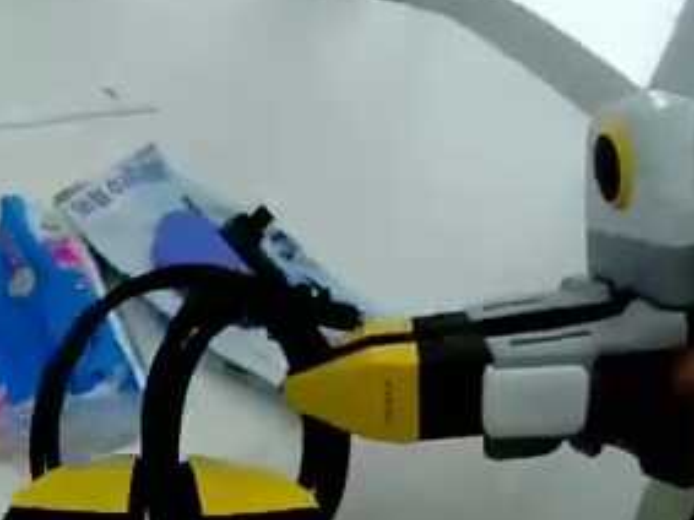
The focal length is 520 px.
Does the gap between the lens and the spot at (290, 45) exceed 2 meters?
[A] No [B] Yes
[A]

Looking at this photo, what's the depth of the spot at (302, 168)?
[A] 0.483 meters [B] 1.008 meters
[A]

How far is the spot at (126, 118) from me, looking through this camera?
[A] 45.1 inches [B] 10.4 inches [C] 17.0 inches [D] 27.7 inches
[C]

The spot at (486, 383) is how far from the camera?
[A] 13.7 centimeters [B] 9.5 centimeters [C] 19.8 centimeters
[A]

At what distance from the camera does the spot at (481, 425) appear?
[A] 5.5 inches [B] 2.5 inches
[A]

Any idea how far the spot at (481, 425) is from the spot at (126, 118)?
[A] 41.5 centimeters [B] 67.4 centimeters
[A]

